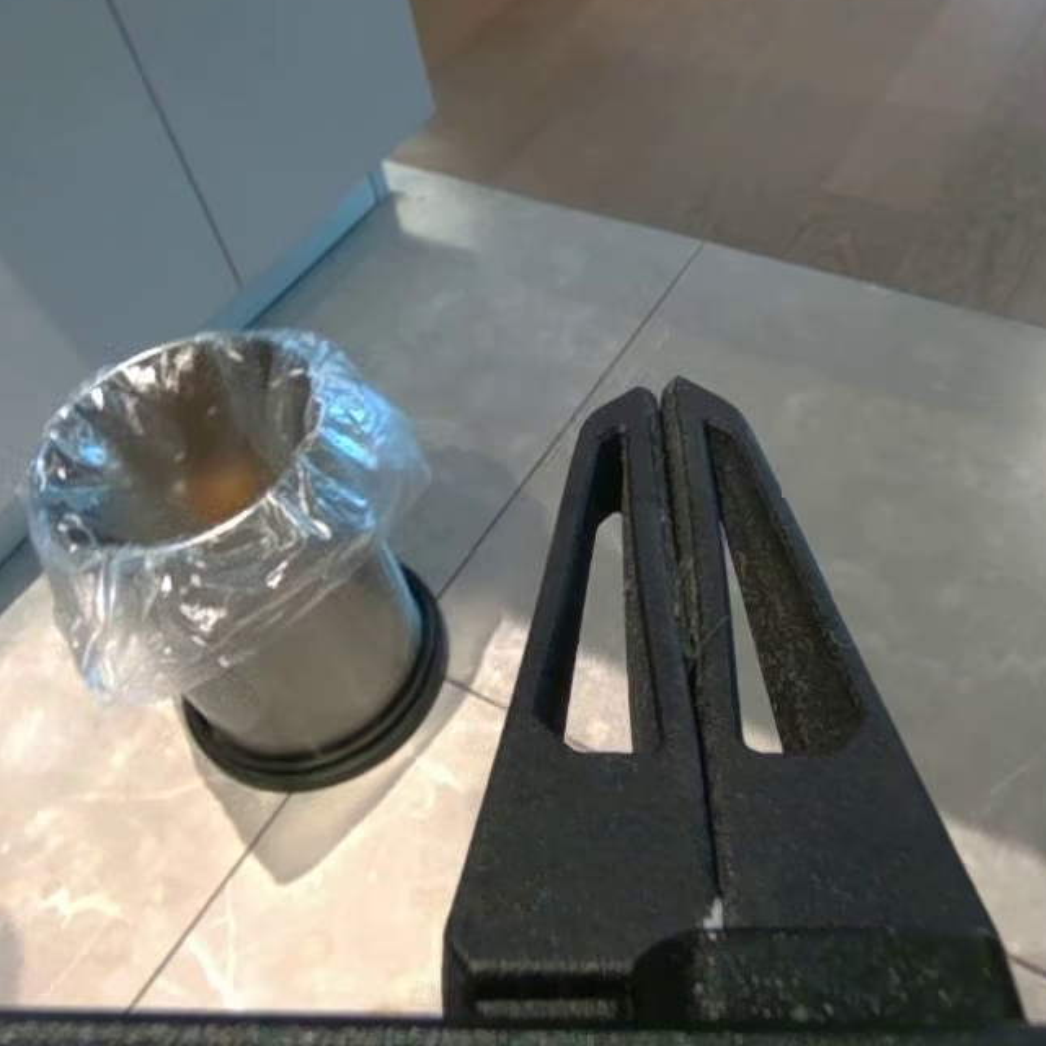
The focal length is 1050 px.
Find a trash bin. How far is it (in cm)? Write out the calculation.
Position in the image: (227, 469)
Opposite edges: (178, 342), (318, 786)
Span in pixels = sqrt((318 - 178)**2 + (786 - 342)**2) = 466 px
Real span ~ 35.1 cm
Distance = focal length * real span / span in pixels = 1050 * 35.1 / 466 = 79.1 cm
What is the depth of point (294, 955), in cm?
73.5
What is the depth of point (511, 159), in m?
1.311
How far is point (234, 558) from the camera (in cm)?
61.1
